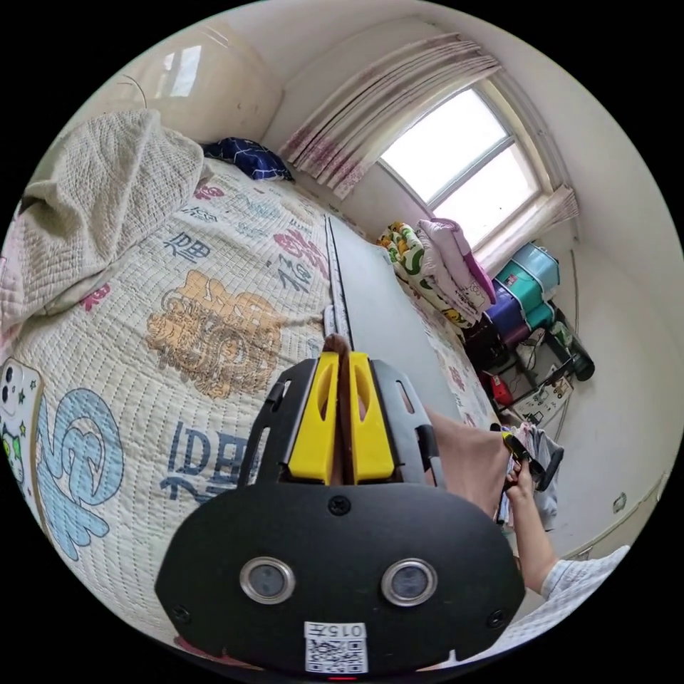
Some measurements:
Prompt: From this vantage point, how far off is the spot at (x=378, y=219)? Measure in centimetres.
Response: 195.9 cm

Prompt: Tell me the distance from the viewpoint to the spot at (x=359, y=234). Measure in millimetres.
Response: 1881 mm

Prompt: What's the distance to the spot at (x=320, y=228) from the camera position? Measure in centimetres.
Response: 103.5 cm

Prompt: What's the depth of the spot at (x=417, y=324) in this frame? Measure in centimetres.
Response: 106.6 cm

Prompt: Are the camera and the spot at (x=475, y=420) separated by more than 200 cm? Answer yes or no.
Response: no

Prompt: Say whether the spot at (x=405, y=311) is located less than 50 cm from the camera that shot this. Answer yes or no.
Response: no

